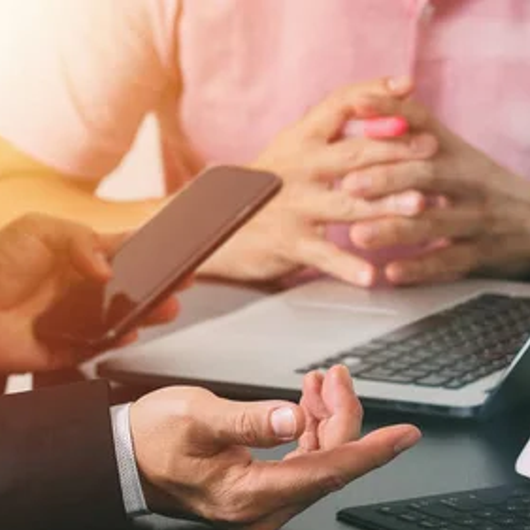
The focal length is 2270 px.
Give me the depth of the silver laptop. Answer in a sentence.
From the lens, the silver laptop is about 4.6 ft away.
